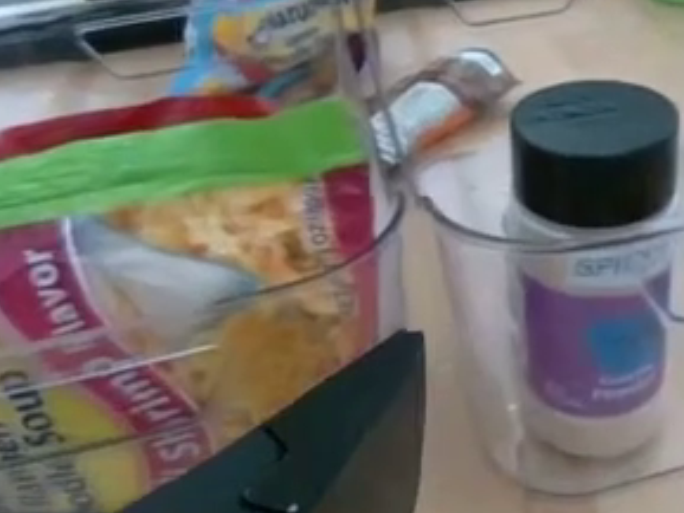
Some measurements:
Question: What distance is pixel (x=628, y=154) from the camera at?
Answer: 17.5 centimetres

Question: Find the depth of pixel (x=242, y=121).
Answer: 17.2 centimetres

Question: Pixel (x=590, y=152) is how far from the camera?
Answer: 17.8 centimetres

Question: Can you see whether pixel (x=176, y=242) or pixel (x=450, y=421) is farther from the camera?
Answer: pixel (x=450, y=421)

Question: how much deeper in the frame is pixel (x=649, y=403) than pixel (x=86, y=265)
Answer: 6.0 centimetres

